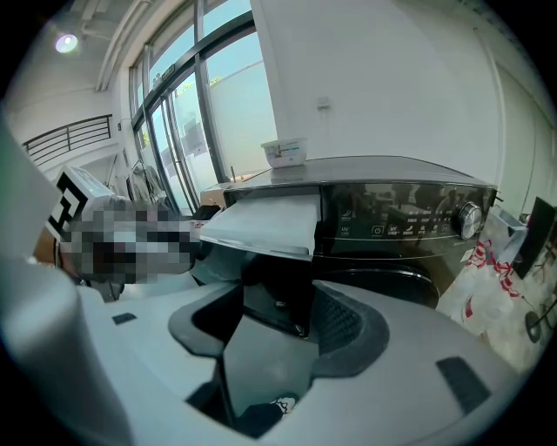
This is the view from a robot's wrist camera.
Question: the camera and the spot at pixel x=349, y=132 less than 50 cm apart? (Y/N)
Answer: N

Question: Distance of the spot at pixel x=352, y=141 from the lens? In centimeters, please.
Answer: Somewhere near 76.6 cm.

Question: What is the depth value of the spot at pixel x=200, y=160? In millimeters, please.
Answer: Somewhere near 1619 mm.

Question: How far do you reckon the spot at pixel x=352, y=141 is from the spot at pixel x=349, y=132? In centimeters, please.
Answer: Estimated: 6.5 cm.

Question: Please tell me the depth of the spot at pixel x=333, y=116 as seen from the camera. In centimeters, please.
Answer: The spot at pixel x=333, y=116 sits about 72.7 cm away.

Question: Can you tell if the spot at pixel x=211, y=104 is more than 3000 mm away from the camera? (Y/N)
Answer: N

